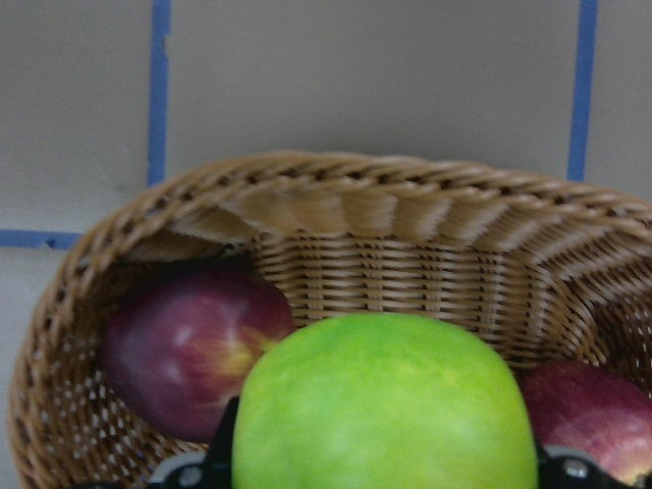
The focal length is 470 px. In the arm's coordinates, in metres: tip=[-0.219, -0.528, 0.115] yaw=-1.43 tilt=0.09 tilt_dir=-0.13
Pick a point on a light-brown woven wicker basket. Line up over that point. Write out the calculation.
Light-brown woven wicker basket: pixel (531, 260)
Spot straight below the gripper: (362, 415)
Offset right in the picture ≈ 0.101 m
Offset up in the picture ≈ 0.044 m
Picture right, in the arm's axes = (cos(yaw), sin(yaw)) = (cos(-1.43), sin(-1.43)) = (0.140, -0.990)
Picture up, in the arm's axes = (-sin(yaw), cos(yaw)) = (0.990, 0.140)
Move = offset right × picture right + offset up × picture up = 0.101 × (0.140, -0.990) + 0.044 × (0.990, 0.140) = (0.058, -0.094) m
Target = tip + move = (-0.219, -0.528) + (0.058, -0.094) = (-0.161, -0.622) m
Distance to move = √(0.058² + (-0.094)²) = 0.110 m
Lined up already (within 0.02 m)? 0.110 ≥ 0.02, so no
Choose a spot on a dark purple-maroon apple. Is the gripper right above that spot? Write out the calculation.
Dark purple-maroon apple: pixel (181, 343)
Spot straight below the gripper: (362, 415)
Offset right in the picture ≈ -0.072 m
Offset up in the picture ≈ 0.016 m
Picture right, in the arm's axes = (cos(yaw), sin(yaw)) = (cos(-1.43), sin(-1.43)) = (0.140, -0.990)
Picture up, in the arm's axes = (-sin(yaw), cos(yaw)) = (0.990, 0.140)
Move = offset right × picture right + offset up × picture up = -0.072 × (0.140, -0.990) + 0.016 × (0.990, 0.140) = (0.006, 0.074) m
Target = tip + move = (-0.219, -0.528) + (0.006, 0.074) = (-0.213, -0.454) m
Distance to move = √(0.006² + 0.074²) = 0.074 m
Lined up (within 0.02 m)? 0.074 ≥ 0.02, so no
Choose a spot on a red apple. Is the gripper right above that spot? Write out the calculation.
Red apple: pixel (585, 408)
Spot straight below the gripper: (362, 415)
Offset right in the picture ≈ 0.107 m
Offset up in the picture ≈ -0.021 m
Picture right, in the arm's axes = (cos(yaw), sin(yaw)) = (cos(-1.43), sin(-1.43)) = (0.140, -0.990)
Picture up, in the arm's axes = (-sin(yaw), cos(yaw)) = (0.990, 0.140)
Move = offset right × picture right + offset up × picture up = 0.107 × (0.140, -0.990) + (-0.021) × (0.990, 0.140) = (-0.006, -0.109) m
Target = tip + move = (-0.219, -0.528) + (-0.006, -0.109) = (-0.225, -0.637) m
Distance to move = √((-0.006)² + (-0.109)²) = 0.109 m
Lined up (within 0.02 m)? 0.109 ≥ 0.02, so no
